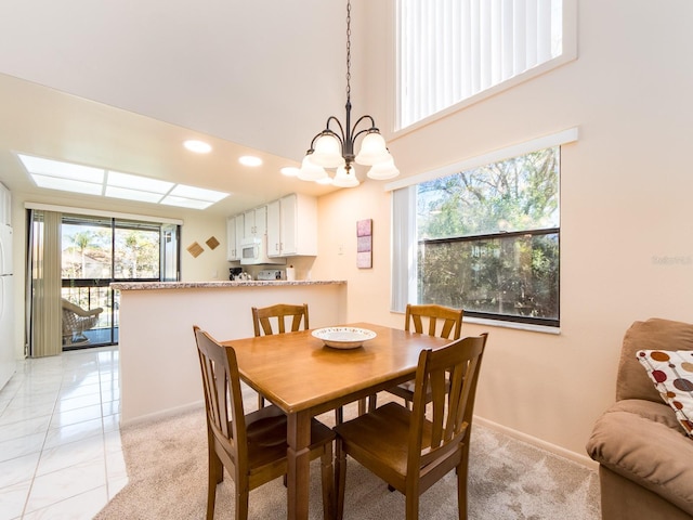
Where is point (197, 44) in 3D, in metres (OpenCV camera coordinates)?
(-1.04, -1.50, 2.07)

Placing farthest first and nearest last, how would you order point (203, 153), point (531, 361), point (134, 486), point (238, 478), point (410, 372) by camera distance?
point (203, 153) → point (531, 361) → point (134, 486) → point (410, 372) → point (238, 478)

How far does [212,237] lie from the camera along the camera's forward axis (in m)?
5.38

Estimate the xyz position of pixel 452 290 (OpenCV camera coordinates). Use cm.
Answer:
(91, 27, 255)

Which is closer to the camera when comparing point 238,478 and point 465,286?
point 238,478

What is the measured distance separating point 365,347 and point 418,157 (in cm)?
182

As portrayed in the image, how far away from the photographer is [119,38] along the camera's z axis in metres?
1.78

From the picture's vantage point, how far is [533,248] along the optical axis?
6.77ft

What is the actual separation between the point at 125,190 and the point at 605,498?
16.4 feet

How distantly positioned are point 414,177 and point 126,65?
2.19 meters

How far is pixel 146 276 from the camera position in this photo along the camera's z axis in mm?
4879

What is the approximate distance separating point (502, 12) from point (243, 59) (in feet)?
6.46

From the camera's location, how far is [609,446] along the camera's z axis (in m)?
1.07

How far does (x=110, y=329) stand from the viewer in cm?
459

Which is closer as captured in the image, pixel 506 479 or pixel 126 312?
pixel 506 479

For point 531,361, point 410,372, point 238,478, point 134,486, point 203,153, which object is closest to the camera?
point 238,478

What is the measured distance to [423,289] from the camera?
278 centimetres

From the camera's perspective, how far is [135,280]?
476cm

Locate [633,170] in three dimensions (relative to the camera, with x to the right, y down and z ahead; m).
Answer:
(1.58, -0.49, 1.64)

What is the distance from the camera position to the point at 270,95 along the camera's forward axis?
244 cm

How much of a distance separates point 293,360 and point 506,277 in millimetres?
1668

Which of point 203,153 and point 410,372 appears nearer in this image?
point 410,372

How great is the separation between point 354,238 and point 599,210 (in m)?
2.13
